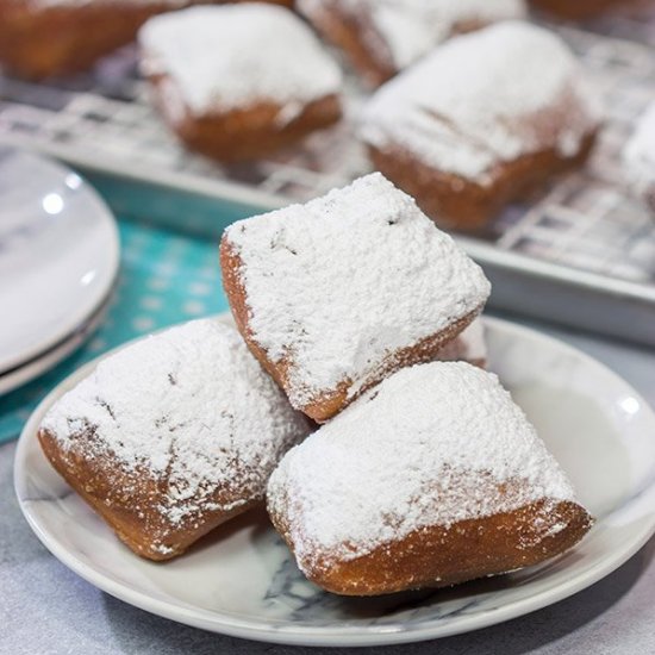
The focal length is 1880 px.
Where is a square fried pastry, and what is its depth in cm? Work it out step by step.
Position in the image: (424, 488)
Opposite edges: (269, 505), (562, 472)
Span in pixels = √((562 - 269)² + (505 - 472)²) = 295 px
Actual span ≈ 7.0 cm
Depth = focal length · actual span / span in pixels = 1880 · 7.0 / 295 = 44.6 cm
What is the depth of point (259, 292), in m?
0.473
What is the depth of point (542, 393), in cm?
52.7
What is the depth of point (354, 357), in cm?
46.1
